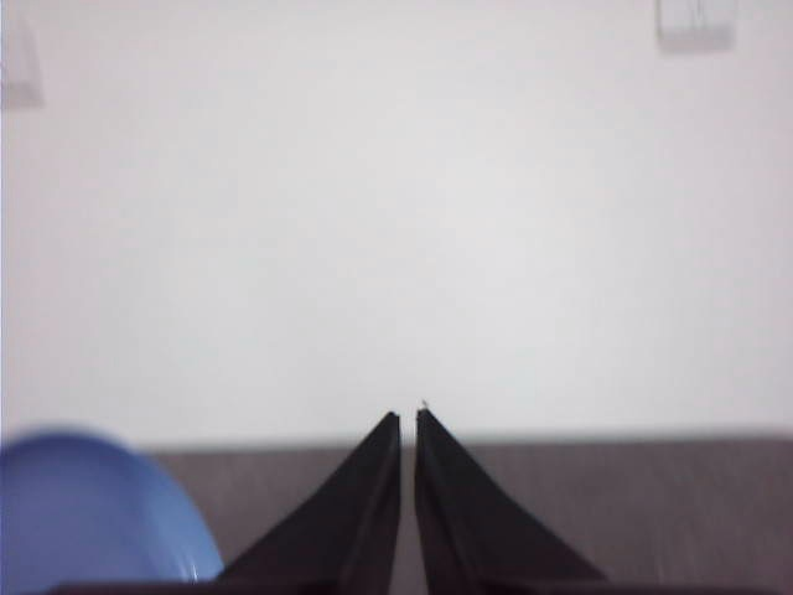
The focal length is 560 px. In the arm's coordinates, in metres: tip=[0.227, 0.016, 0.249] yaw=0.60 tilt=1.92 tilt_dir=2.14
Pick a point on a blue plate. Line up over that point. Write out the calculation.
Blue plate: at (89, 511)
Where the gripper would land: below the image
Gap right in the image ≈ -0.202 m
Gap up in the image ≈ 0.219 m
Image right, in the arm's axes = (cos(yaw), sin(yaw)) = (cos(0.60), sin(0.60)) = (0.825, 0.565)
Image up, in the arm's axes = (-sin(yaw), cos(yaw)) = (-0.565, 0.825)
Move = gap right · image right + gap up · image up = -0.202 · (0.825, 0.565) + 0.219 · (-0.565, 0.825) = (-0.290, 0.067) m
Goal = tip + move = (0.227, 0.016) + (-0.290, 0.067) = (-0.063, 0.083) m
Distance to move = √((-0.290)² + 0.067²) = 0.298 m
Lined up before the move (within 0.02 m)? 0.298 ≥ 0.02, so no
